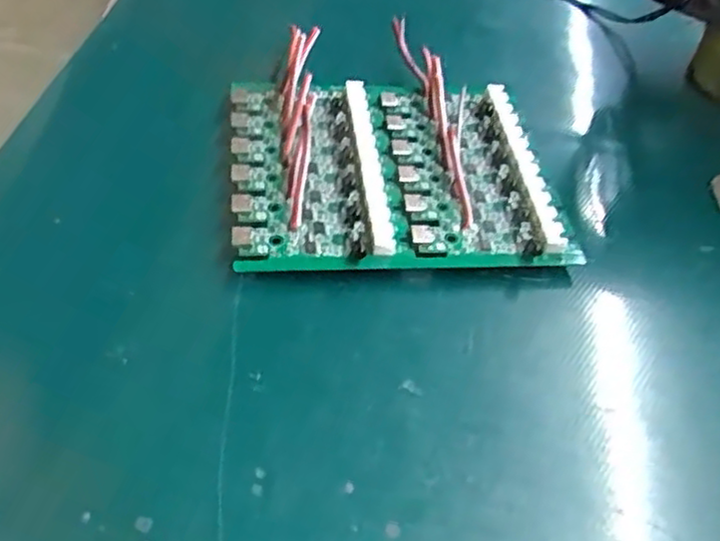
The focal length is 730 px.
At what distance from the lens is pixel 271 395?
223mm

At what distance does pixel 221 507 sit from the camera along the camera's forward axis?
0.200 metres

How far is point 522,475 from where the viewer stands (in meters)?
0.212

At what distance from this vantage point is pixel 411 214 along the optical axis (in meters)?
0.271

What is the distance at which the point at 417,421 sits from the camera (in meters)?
0.221

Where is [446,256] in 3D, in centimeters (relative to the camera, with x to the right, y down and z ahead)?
(3.1, -0.5, 25.9)

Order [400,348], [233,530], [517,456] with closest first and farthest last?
[233,530], [517,456], [400,348]

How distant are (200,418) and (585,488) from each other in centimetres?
11.5

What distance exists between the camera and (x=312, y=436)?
0.705ft

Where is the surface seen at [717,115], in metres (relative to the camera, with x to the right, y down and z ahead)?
(0.173, -0.075, 0.354)

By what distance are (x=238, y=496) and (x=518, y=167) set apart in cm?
16.4

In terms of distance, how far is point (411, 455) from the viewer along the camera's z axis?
21.4 centimetres

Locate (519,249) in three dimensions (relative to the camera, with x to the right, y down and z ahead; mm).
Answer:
(58, -8, 264)

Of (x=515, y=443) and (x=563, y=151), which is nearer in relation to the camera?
(x=515, y=443)

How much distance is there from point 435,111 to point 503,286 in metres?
0.090

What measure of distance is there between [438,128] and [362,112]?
3.2 cm

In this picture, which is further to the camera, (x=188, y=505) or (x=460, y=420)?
(x=460, y=420)

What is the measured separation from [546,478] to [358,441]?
0.182ft

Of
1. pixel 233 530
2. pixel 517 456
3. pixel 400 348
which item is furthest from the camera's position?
pixel 400 348

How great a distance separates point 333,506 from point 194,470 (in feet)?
0.132

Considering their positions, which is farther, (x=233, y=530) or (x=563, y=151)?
(x=563, y=151)

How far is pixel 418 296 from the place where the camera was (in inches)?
10.00

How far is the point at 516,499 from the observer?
207 mm
